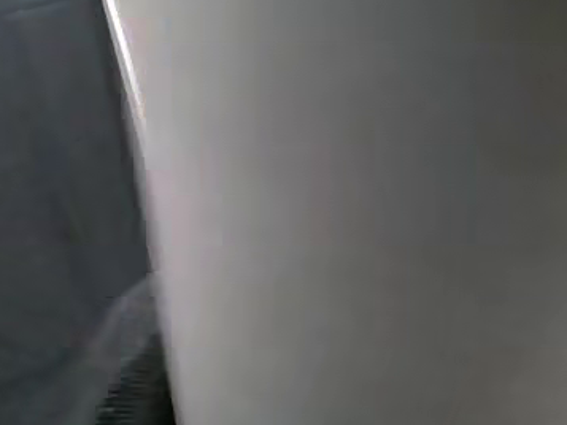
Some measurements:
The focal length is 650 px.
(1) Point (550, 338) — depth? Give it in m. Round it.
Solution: 0.05 m
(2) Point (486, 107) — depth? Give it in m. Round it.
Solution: 0.04 m
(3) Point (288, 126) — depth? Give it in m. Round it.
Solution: 0.05 m
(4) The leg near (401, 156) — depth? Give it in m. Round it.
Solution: 0.05 m
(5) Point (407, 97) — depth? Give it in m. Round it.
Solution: 0.04 m
